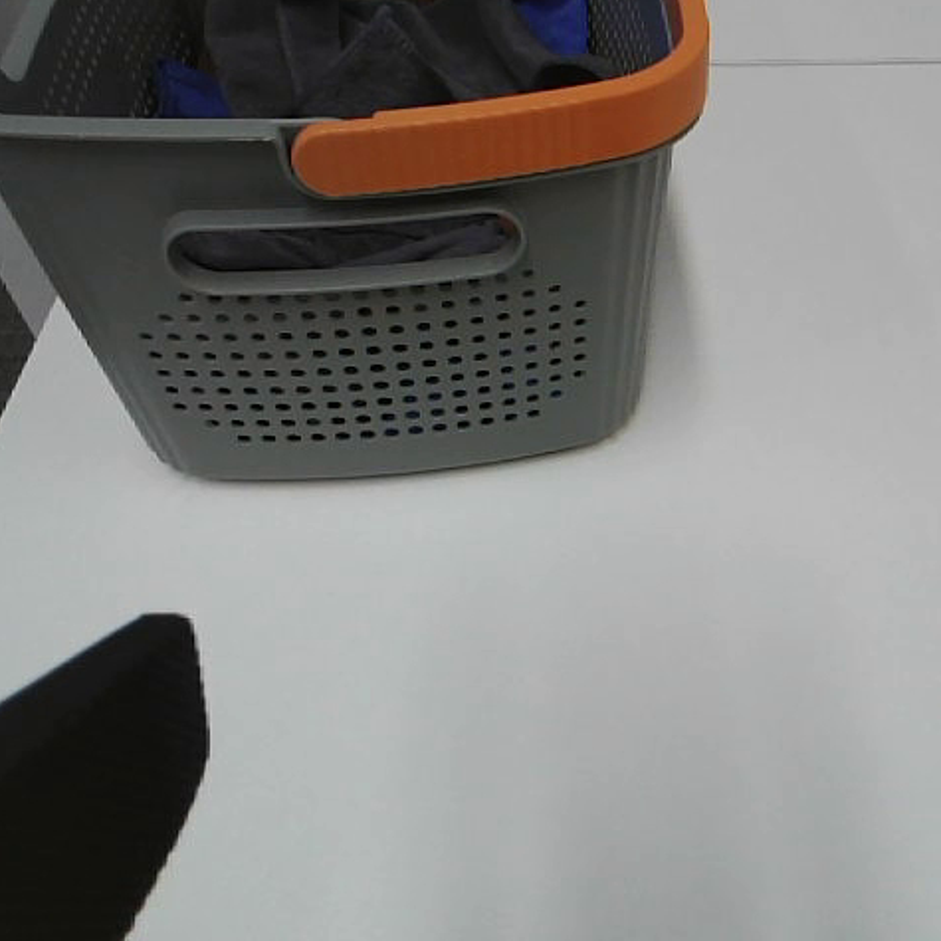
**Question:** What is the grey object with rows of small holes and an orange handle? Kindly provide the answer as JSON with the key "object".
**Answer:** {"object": "basket"}

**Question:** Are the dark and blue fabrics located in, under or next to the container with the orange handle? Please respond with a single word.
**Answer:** In

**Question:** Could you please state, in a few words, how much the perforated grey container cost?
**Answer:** The photo cannot show its price.

**Question:** Please say if the basket at (405,369) is on the left or right of the tool.
**Answer:** Left

